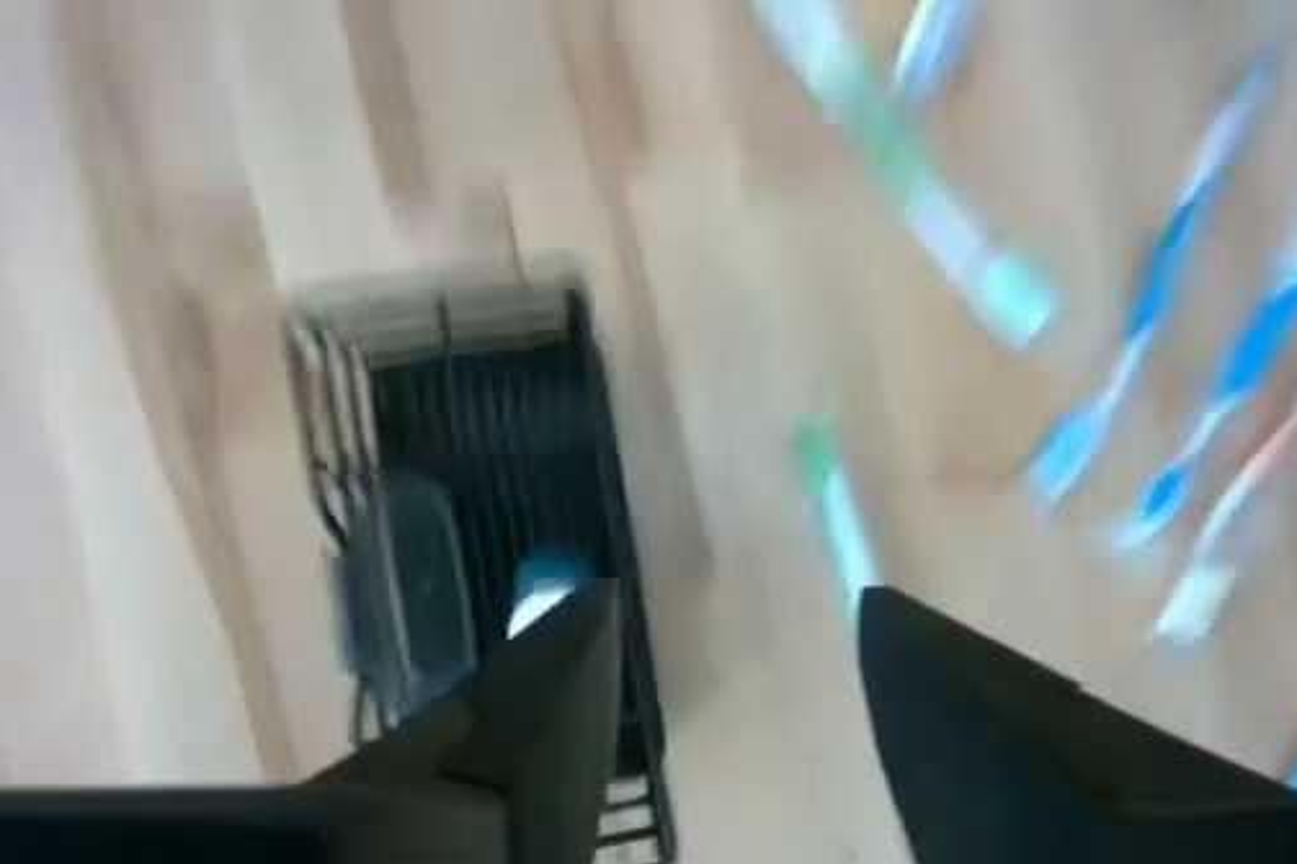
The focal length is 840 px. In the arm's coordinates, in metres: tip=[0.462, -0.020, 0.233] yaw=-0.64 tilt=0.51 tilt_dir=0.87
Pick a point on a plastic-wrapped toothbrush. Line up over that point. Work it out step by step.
Plastic-wrapped toothbrush: pixel (994, 274)
Going straight down, the gripper lands at: (676, 612)
Gap right in the image ≈ 0.123 m
Gap up in the image ≈ 0.128 m
Image right, in the arm's axes = (cos(yaw), sin(yaw)) = (cos(-0.64), sin(-0.64)) = (0.802, -0.597)
Image up, in the arm's axes = (-sin(yaw), cos(yaw)) = (0.597, 0.802)
Move = gap right * image right + gap up * image up = 0.123 * (0.802, -0.597) + 0.128 * (0.597, 0.802) = (0.175, 0.029) m
New position = tip + move = (0.462, -0.020) + (0.175, 0.029) = (0.637, 0.009) m
Length of the move = sqrt(0.175^2 + 0.029^2) = 0.177 m
Lined up to begin with (within 0.02 m)? 0.177 >= 0.02, so no
